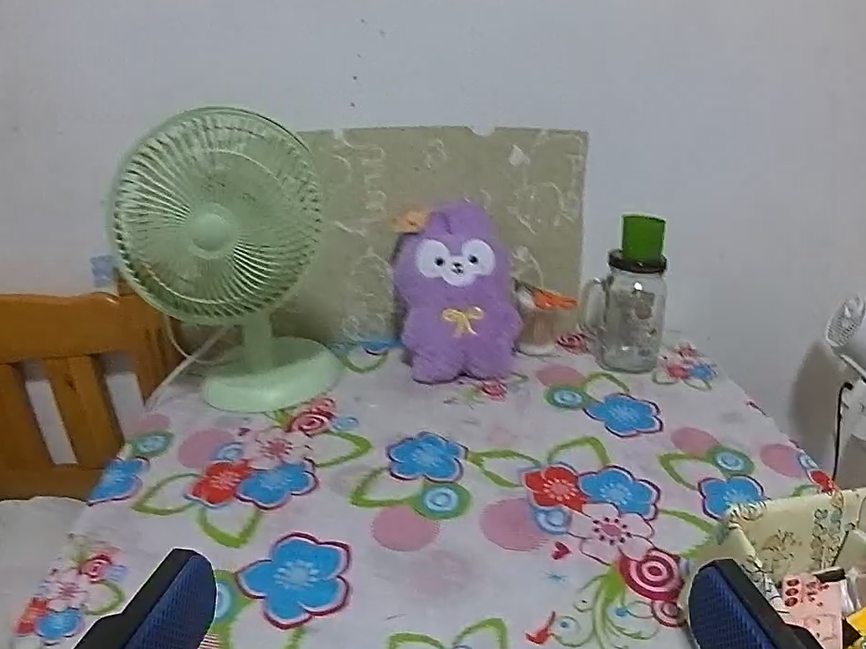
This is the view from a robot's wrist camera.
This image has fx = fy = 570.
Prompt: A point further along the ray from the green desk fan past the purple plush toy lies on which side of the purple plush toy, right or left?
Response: right

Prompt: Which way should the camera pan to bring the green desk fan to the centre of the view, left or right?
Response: left

